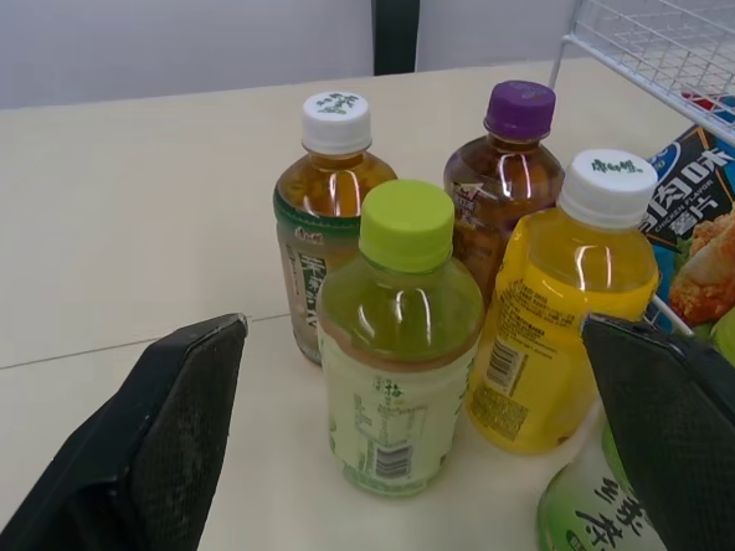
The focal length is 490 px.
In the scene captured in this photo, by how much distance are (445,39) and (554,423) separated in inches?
28.19

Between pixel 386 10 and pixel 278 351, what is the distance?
1.979ft

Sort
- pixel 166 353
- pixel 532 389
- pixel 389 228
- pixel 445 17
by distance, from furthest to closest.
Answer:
pixel 445 17, pixel 532 389, pixel 389 228, pixel 166 353

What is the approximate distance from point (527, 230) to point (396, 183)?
0.061 metres

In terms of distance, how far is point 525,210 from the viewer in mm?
230

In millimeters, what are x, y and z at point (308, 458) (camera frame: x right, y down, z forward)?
(-31, 96, 254)

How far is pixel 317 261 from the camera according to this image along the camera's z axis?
238 millimetres

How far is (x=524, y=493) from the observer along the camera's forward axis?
0.237 metres

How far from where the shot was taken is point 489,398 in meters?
0.240

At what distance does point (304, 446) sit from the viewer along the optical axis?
0.847ft

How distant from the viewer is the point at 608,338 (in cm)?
9.1

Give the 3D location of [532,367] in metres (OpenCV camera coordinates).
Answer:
(0.070, 0.040, 0.207)

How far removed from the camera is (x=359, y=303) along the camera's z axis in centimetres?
17.4

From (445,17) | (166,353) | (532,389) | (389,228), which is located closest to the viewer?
(166,353)

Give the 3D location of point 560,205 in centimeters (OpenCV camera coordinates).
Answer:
(7.1, -2.6, 17.9)

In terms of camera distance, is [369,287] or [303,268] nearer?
[369,287]

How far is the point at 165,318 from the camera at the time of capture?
0.331 metres

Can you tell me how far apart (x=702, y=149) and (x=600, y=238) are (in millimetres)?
170

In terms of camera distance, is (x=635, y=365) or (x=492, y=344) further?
(x=492, y=344)

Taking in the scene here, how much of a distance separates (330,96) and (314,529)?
0.659 feet

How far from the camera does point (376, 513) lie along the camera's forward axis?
0.233 metres

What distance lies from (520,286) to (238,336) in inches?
5.13
